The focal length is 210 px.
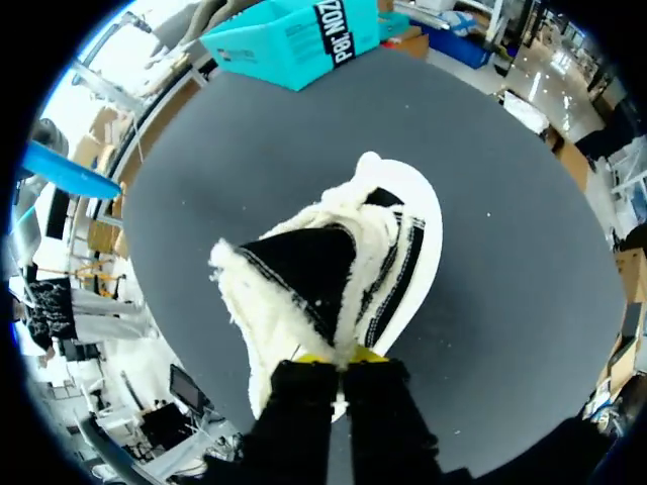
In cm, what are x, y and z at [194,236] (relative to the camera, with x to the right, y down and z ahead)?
(-21.6, -3.2, 26.7)

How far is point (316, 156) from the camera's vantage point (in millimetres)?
244

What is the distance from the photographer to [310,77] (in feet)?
0.834

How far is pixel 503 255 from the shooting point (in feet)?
0.625

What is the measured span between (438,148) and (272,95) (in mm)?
289

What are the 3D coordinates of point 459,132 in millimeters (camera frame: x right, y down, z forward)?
(165, -170, 216)

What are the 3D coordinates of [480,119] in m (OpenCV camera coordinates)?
(0.214, -0.208, 0.212)

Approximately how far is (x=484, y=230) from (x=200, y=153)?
45.6 cm

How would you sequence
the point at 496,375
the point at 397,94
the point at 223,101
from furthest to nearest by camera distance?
the point at 223,101 > the point at 397,94 > the point at 496,375

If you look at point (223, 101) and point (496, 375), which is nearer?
point (496, 375)

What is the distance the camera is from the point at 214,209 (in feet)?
0.866

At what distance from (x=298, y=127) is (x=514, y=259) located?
1.083ft

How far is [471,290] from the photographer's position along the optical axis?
0.194 metres

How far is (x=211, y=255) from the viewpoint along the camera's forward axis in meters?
0.256

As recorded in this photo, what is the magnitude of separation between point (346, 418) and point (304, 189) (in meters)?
0.280

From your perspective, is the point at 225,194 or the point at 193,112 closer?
the point at 225,194

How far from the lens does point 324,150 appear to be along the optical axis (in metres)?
0.244

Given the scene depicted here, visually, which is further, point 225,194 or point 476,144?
point 225,194

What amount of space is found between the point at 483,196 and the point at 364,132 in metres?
0.169

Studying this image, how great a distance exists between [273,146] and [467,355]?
36.2 cm

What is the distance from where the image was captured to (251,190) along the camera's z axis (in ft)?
0.837

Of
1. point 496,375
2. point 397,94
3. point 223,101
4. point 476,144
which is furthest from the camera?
point 223,101

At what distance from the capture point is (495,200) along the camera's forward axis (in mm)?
199
